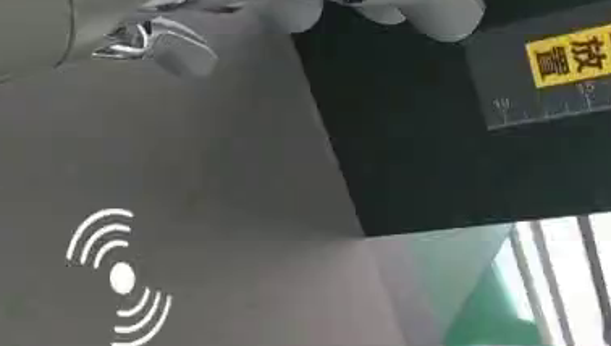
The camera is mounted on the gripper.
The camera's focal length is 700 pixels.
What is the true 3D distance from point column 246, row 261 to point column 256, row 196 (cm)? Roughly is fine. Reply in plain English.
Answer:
About 3 centimetres, straight-line.
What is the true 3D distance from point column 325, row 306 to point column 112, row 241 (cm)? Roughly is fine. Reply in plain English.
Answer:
About 15 centimetres, straight-line.
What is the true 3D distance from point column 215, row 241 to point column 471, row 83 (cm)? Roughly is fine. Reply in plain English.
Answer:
About 14 centimetres, straight-line.
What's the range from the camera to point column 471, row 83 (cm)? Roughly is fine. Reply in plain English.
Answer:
It's roughly 33 centimetres from the lens.
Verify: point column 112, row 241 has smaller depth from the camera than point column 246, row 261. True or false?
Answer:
True.
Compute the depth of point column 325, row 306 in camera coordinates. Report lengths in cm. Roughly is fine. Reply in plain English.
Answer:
37 centimetres, roughly.
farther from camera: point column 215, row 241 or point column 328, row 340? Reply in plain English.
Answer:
Farther: point column 328, row 340
